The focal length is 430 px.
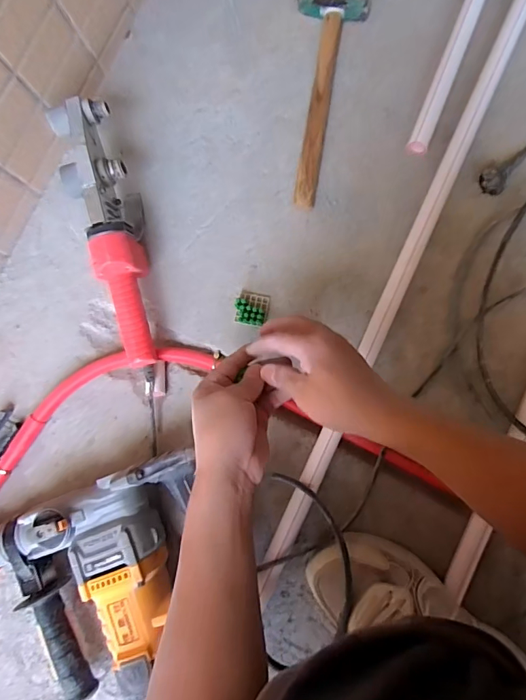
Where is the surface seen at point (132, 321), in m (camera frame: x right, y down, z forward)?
(-0.160, -0.036, 0.537)

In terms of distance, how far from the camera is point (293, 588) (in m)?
0.551

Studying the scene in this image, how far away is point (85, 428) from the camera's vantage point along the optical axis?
0.595 metres

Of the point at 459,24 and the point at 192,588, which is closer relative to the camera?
the point at 192,588

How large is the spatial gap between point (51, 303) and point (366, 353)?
43.4 cm

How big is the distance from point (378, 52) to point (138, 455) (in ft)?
2.106

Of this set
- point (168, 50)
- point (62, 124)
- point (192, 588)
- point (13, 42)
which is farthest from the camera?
point (168, 50)

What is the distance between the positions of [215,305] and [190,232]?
0.107 m

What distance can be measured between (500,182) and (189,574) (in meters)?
0.557

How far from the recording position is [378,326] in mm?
529

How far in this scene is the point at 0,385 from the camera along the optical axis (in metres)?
0.620

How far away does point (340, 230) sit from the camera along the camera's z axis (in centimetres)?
57.6

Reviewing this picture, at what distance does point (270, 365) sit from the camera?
17.17 inches

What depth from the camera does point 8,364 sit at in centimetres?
60.7

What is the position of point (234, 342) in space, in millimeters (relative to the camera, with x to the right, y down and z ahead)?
(-38, -11, 587)

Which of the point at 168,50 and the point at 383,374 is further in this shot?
the point at 168,50

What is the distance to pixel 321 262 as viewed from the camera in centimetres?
57.5

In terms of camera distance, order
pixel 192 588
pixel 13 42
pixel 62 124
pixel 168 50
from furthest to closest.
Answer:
pixel 168 50
pixel 62 124
pixel 13 42
pixel 192 588

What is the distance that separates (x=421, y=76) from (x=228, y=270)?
372 mm

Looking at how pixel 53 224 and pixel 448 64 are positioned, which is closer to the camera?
pixel 448 64

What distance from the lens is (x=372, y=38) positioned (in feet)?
1.922

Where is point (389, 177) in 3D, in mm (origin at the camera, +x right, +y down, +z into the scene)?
(171, -234, 570)

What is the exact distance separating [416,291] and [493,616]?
40.0cm
